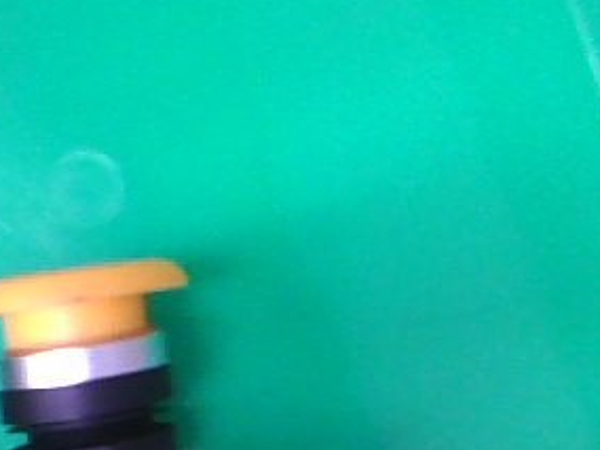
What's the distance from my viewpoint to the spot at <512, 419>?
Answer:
20.8cm
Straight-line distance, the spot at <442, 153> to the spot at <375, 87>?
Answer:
1.9cm
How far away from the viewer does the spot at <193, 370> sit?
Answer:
19.2cm
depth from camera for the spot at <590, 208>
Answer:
22.1cm
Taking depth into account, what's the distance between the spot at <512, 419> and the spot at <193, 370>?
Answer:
6.4cm
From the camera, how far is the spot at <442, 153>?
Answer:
21.5cm
